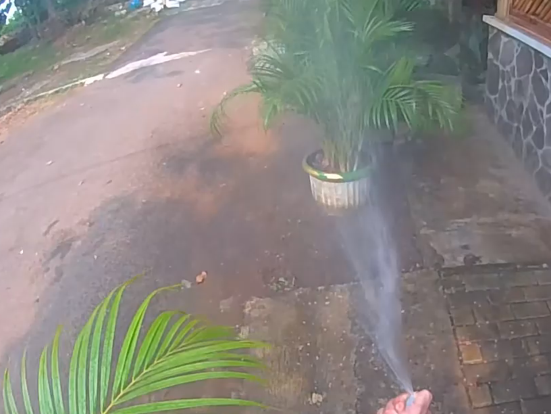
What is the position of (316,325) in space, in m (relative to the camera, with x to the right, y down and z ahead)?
(0.208, 0.603, 2.055)

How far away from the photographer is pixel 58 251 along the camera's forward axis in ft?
9.607

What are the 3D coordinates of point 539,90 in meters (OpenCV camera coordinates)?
(1.918, -0.988, 2.594)

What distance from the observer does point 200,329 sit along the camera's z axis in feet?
1.676

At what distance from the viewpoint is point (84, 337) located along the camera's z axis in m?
0.455

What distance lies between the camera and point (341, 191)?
2623 mm

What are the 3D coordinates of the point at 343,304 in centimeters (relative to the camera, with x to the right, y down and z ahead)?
(35.0, 50.2, 208.5)

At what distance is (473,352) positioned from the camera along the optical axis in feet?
5.137

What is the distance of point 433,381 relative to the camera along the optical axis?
1526mm

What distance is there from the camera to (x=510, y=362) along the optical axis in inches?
57.68

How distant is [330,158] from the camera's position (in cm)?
269.1

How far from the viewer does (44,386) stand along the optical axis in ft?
1.342
